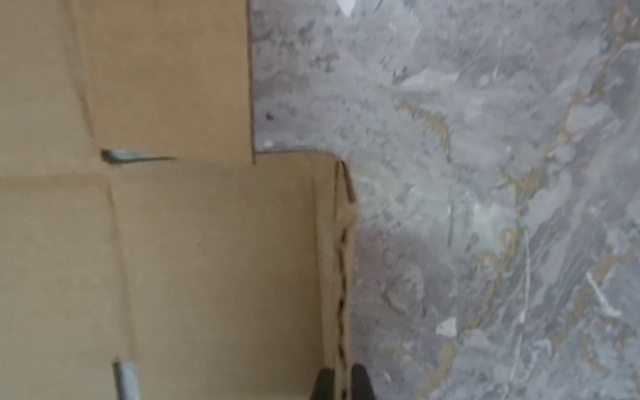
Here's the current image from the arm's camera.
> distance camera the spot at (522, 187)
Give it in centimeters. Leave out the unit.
10.0
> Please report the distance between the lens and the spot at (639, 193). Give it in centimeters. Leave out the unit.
10.0
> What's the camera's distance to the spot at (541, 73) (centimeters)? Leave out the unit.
9.3
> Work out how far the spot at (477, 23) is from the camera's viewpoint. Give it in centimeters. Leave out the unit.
9.0
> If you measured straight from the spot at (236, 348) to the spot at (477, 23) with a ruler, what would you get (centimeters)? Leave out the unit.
10.1
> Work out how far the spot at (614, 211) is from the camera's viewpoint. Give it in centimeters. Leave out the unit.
10.2
